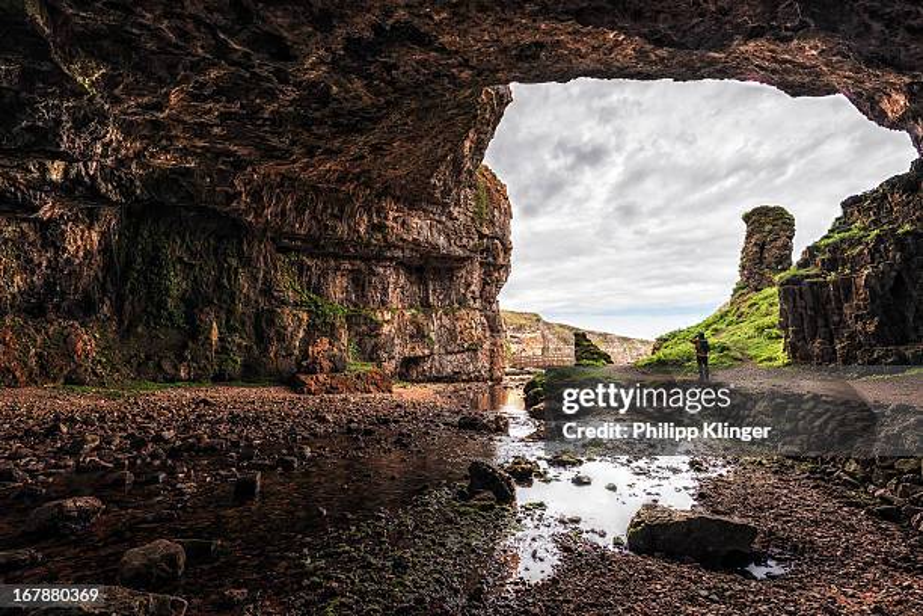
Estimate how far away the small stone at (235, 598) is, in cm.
503.7
